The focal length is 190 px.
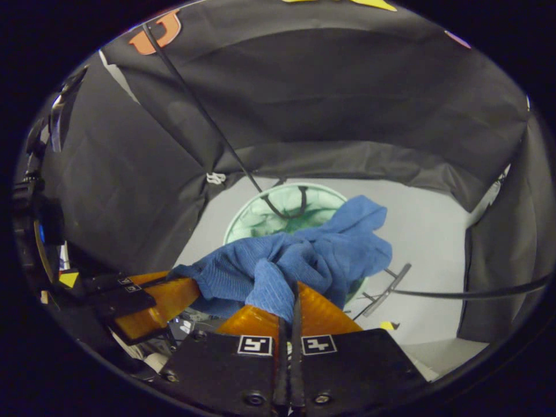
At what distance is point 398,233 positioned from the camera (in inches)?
27.40

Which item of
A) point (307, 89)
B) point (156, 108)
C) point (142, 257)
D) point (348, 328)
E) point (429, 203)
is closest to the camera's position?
point (348, 328)

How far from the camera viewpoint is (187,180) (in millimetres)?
957

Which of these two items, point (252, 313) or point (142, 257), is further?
point (142, 257)

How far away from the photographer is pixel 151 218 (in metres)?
0.889

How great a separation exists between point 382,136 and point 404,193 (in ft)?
1.182

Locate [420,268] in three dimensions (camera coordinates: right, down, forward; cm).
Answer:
(60.6, 28.8, 58.1)

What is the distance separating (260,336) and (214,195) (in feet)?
3.597

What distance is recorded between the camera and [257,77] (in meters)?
0.464

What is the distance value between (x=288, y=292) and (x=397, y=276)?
28.09 inches

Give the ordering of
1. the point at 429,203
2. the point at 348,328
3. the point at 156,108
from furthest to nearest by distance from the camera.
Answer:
the point at 429,203
the point at 156,108
the point at 348,328

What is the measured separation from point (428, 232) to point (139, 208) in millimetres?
1463

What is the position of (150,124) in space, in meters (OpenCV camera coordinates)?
(-0.610, -0.450, 0.636)

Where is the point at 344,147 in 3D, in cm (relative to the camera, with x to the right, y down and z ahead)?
(30.8, -32.3, 78.6)

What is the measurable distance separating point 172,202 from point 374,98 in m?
1.114

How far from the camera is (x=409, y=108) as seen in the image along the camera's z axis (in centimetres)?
44.2

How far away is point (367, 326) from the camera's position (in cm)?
52.6

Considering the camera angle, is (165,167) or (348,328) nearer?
(348,328)

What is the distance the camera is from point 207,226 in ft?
3.303

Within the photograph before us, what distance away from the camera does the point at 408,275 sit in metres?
0.585

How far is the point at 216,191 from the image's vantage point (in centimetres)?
107.9

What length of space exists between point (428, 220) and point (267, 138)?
88.7 cm

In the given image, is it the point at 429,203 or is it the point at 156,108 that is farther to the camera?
the point at 429,203
